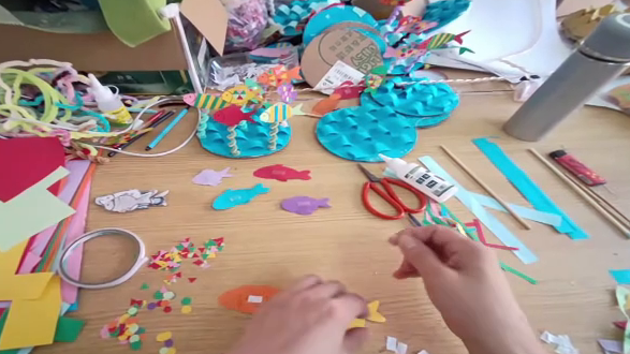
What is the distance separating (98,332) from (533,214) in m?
0.515

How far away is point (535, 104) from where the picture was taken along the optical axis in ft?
1.702

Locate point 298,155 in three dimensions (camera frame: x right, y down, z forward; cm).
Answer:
(-2.8, -3.9, 48.6)

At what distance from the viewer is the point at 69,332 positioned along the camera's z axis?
0.285 m

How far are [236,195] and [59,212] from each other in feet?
0.716

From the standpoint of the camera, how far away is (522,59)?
2.337ft

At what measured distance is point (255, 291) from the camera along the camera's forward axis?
0.336 metres

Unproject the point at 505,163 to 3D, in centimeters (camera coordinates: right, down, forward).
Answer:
(26.7, -2.3, 51.5)

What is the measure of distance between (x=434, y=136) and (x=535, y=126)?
0.143 m

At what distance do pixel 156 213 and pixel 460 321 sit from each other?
1.119 ft

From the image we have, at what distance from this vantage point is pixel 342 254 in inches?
14.88

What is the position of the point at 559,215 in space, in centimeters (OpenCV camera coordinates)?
(29.6, 6.5, 44.9)

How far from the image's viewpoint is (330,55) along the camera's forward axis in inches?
23.51

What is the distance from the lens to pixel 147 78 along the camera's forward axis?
56.9 cm

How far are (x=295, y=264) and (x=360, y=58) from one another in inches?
18.84

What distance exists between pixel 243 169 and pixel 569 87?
45.3cm

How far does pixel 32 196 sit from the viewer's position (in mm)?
387

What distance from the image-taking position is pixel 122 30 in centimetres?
34.9
